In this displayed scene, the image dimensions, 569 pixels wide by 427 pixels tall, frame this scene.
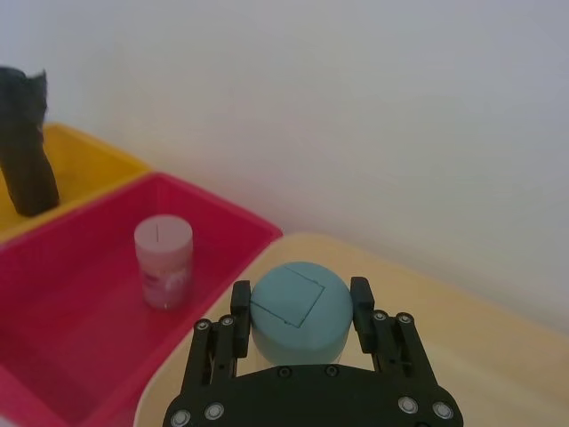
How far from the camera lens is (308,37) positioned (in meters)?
0.349

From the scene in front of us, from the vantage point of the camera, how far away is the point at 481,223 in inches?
13.86

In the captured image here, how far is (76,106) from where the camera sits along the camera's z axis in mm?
546

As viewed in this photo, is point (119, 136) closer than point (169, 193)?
No

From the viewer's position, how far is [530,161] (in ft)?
1.017

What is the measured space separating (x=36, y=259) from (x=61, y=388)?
11.6 cm

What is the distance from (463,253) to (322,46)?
261mm

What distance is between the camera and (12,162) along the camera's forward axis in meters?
0.367

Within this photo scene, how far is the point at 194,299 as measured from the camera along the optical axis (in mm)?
361

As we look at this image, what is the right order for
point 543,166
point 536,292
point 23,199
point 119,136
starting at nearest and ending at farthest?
point 543,166
point 536,292
point 23,199
point 119,136

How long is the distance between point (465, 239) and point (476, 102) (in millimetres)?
140

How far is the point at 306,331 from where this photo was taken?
0.492 feet

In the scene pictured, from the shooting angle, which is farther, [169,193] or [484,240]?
[169,193]

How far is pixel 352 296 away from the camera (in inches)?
6.35

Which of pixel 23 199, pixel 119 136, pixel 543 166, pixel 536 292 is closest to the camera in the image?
pixel 543 166

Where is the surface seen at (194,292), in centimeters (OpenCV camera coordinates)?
(-9.5, 8.3, 36.8)

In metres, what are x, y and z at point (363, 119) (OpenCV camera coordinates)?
(0.080, -0.096, 0.360)

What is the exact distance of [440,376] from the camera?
13.42 inches

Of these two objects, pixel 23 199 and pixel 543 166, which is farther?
pixel 23 199

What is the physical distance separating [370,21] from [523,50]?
128 millimetres

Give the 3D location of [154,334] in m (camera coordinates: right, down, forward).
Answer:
(-0.120, 0.112, 0.322)

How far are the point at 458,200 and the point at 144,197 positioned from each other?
13.49 inches

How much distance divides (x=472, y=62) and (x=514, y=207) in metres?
0.141
